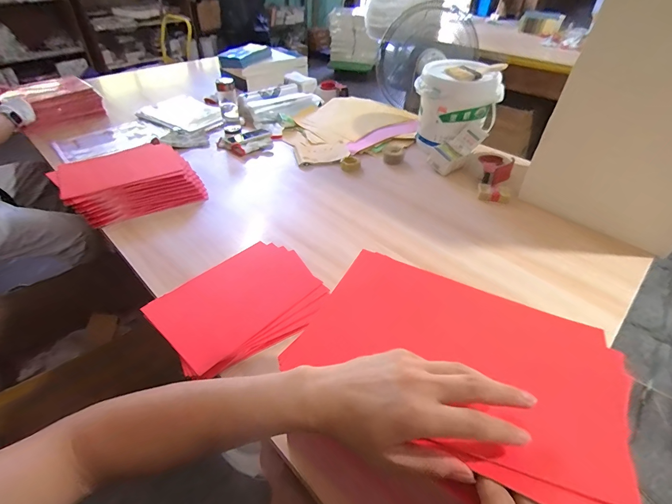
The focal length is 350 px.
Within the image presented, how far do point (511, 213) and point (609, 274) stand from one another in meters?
0.27

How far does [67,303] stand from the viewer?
129.0 cm

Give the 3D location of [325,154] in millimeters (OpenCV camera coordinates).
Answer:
(-36, -336, 1225)

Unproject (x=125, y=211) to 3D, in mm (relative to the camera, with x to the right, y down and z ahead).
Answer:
(-553, -108, 930)

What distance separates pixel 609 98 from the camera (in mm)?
822

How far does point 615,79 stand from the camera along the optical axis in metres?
0.80

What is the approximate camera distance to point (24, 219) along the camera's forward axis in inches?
42.93

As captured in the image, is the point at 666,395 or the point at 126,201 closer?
the point at 126,201

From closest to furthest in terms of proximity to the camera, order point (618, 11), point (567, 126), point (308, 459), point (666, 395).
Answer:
point (308, 459) → point (618, 11) → point (567, 126) → point (666, 395)

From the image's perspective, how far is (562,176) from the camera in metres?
0.95

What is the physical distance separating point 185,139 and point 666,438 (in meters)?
2.07

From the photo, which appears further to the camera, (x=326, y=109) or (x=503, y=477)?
(x=326, y=109)

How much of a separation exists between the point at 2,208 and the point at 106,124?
0.55 meters

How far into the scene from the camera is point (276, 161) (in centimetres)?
121.2

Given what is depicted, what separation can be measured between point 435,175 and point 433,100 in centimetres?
24.6

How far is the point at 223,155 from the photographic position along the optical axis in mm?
1242

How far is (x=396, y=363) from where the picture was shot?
0.31 meters

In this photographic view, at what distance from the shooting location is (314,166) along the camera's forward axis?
1.19 m

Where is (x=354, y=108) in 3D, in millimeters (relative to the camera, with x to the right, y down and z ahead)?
(74, -577, 1418)

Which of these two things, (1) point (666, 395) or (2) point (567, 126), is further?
(1) point (666, 395)

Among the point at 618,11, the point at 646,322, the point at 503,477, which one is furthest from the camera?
the point at 646,322

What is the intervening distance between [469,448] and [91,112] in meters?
1.69

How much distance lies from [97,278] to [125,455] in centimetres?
120.0
